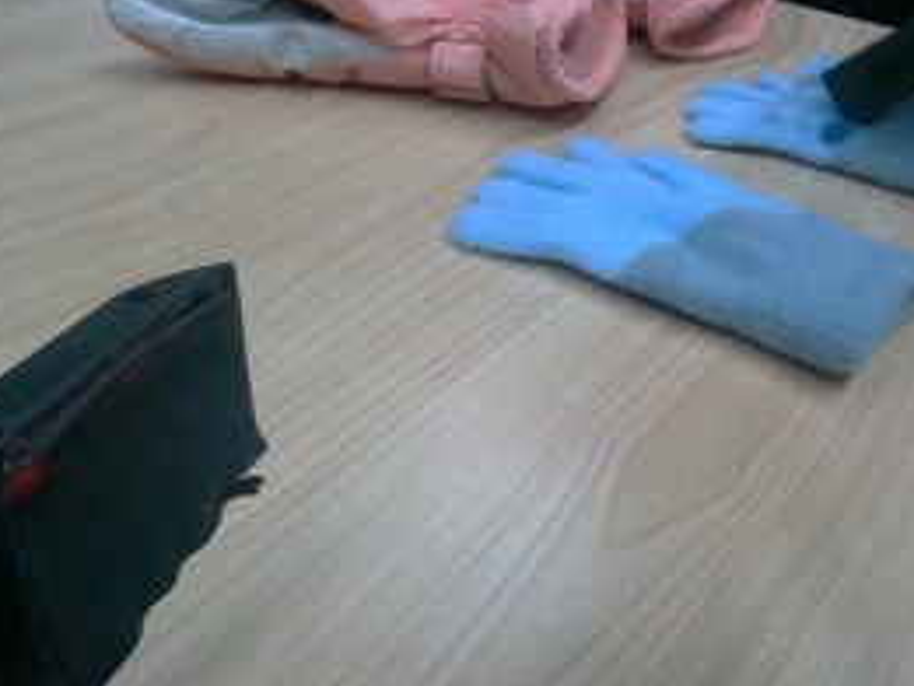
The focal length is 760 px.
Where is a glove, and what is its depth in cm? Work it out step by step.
Location: (660, 225)
Opposite edges: (495, 175), (909, 317)
Size in pixels = sqrt((909 - 495)^2 + (317 - 175)^2) = 438 px
Actual size ≈ 13.2 cm
Distance = focal length * actual size / size in pixels = 760 * 13.2 / 438 = 22.9 cm
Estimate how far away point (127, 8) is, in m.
0.304
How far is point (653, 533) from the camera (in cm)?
15.1
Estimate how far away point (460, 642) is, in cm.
13.1
